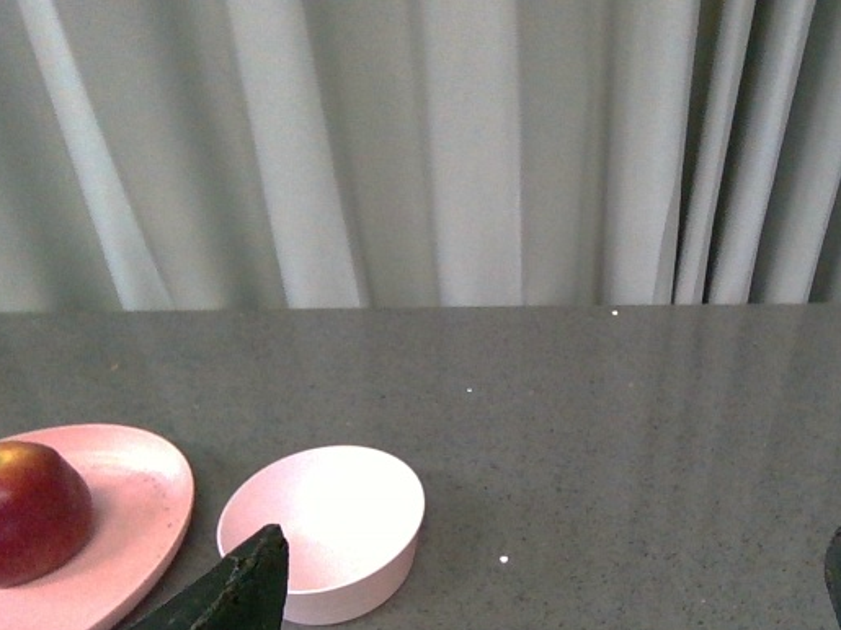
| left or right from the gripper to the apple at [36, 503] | left |
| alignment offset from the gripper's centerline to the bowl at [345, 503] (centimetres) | left 11.9; down 22.0 |
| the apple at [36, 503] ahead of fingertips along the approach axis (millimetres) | 222 |
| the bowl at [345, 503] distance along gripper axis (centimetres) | 27.8 |
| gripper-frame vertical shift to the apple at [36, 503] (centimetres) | down 17.6 |
